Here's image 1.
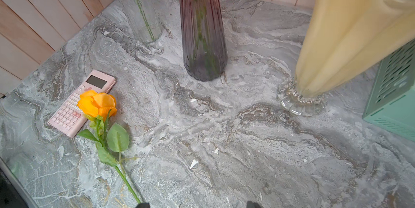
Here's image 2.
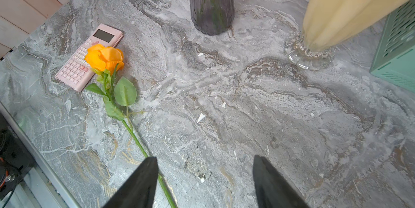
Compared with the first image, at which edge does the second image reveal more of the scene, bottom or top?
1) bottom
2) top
1)
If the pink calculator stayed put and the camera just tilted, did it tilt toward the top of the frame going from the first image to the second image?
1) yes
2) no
2)
